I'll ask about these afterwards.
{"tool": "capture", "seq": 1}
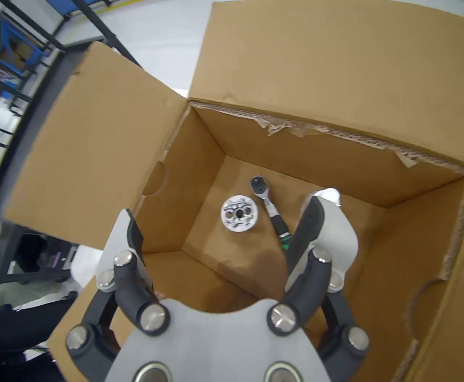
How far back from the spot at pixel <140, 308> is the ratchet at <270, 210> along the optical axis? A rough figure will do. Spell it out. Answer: two hundred thirty-eight millimetres
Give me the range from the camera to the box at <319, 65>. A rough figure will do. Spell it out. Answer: one hundred fifty-eight millimetres
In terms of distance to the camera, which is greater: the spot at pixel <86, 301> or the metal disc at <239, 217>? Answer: the metal disc at <239, 217>
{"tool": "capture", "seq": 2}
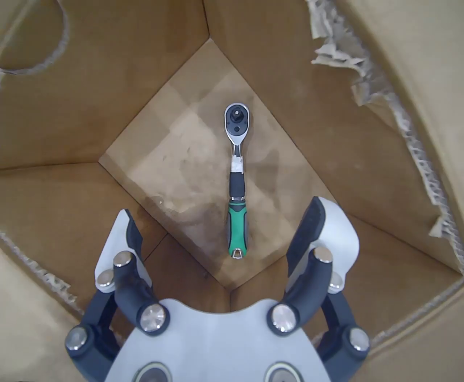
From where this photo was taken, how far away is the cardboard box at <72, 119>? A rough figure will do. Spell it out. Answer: one hundred fifty-three millimetres
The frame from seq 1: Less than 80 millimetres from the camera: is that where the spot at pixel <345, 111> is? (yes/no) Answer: no
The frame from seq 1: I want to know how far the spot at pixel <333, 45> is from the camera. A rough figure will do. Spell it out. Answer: one hundred fifty-one millimetres
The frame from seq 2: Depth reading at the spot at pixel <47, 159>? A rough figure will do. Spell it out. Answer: one hundred sixty-nine millimetres
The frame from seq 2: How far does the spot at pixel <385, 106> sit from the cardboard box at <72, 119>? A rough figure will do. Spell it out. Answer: two hundred thirty-one millimetres
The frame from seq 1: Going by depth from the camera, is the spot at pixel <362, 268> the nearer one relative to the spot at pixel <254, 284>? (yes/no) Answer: yes
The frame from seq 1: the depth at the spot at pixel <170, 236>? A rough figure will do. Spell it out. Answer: three hundred ten millimetres
